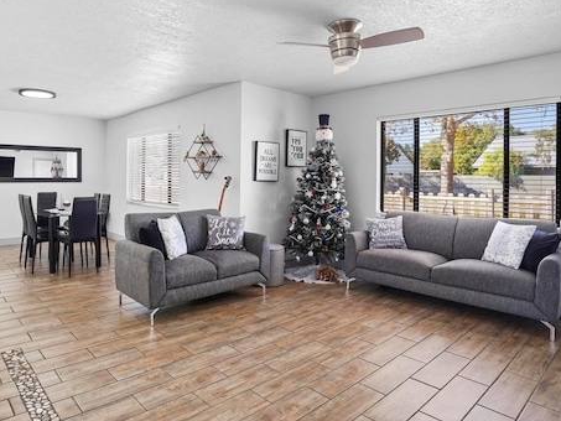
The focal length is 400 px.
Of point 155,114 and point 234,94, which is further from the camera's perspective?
point 155,114

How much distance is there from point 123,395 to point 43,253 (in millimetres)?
5073

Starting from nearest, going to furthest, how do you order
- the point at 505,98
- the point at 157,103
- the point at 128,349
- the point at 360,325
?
the point at 128,349, the point at 360,325, the point at 505,98, the point at 157,103

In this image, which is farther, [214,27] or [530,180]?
[530,180]

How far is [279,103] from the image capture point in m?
5.62

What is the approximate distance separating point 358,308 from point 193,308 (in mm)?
1653

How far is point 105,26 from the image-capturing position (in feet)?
10.4

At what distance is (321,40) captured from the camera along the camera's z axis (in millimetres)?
3657

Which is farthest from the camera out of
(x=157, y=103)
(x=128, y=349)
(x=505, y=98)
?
(x=157, y=103)

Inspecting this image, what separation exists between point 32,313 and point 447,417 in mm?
3470

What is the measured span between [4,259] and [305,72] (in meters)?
5.29

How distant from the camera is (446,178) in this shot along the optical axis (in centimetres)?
510

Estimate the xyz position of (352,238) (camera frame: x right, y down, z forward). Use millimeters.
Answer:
(835, 323, 4872)

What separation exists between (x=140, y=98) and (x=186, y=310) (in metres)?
3.74

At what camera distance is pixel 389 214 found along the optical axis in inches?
205

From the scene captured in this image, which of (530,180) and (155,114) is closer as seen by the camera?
(530,180)

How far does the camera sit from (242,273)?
4.20 m

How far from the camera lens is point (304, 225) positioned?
17.3 feet

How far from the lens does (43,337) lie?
10.1ft

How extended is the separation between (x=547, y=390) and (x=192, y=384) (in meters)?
2.23

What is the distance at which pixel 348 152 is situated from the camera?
5844mm

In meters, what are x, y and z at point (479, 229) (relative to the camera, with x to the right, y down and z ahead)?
(2.08, 0.19, 4.48)

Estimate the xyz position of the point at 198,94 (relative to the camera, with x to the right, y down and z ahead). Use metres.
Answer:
(-1.23, -1.75, 5.79)
